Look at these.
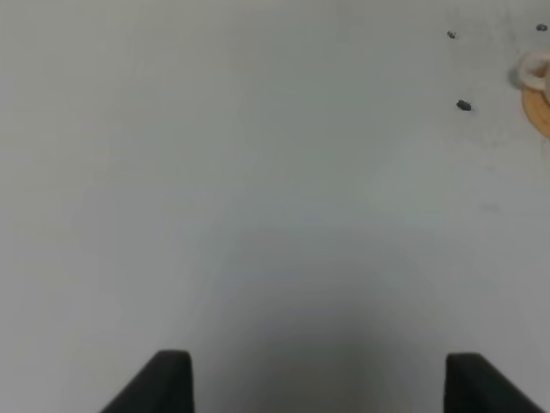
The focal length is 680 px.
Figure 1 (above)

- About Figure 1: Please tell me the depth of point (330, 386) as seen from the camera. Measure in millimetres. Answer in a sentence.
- The range from the camera to point (330, 386) is 335 millimetres.
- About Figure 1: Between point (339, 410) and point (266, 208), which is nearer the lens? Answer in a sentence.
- Comparing point (266, 208) with point (339, 410), the nearer to the camera is point (339, 410).
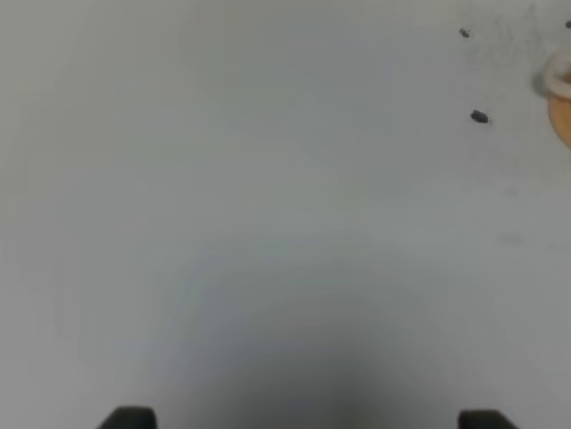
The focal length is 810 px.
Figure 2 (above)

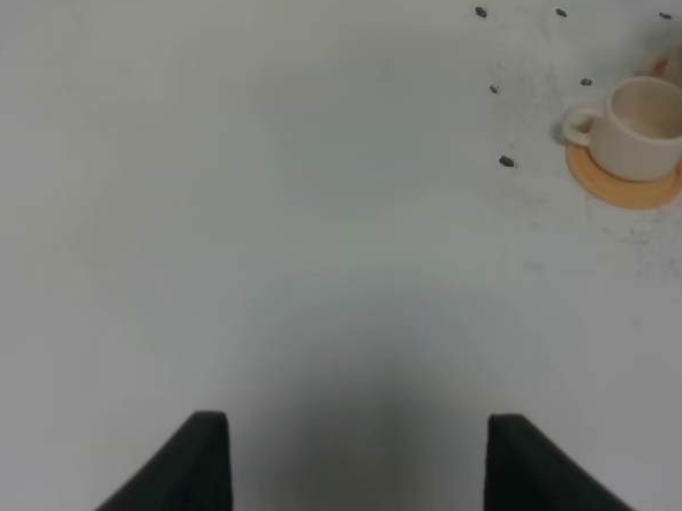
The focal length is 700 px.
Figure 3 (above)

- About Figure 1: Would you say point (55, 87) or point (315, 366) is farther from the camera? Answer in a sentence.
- For point (55, 87) versus point (315, 366), the deeper object is point (55, 87).
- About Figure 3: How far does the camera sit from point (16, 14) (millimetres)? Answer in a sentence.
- In camera coordinates, point (16, 14) has a depth of 483 millimetres.
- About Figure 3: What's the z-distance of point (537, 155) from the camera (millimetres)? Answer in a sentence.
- The picture puts point (537, 155) at a depth of 442 millimetres.
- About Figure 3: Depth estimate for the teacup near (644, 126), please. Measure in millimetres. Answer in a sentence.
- The distance from the camera to the teacup near (644, 126) is 439 millimetres.
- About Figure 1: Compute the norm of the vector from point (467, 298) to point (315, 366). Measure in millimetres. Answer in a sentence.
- The distance from point (467, 298) to point (315, 366) is 91 millimetres.
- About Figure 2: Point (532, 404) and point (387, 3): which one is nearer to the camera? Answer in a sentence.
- Between point (532, 404) and point (387, 3), the one more in the foreground is point (532, 404).
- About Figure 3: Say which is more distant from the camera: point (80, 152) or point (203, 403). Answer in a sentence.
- Of point (80, 152) and point (203, 403), the camera is farther from point (80, 152).
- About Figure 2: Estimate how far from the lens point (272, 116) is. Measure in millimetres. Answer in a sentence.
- The distance between the lens and point (272, 116) is 429 millimetres.
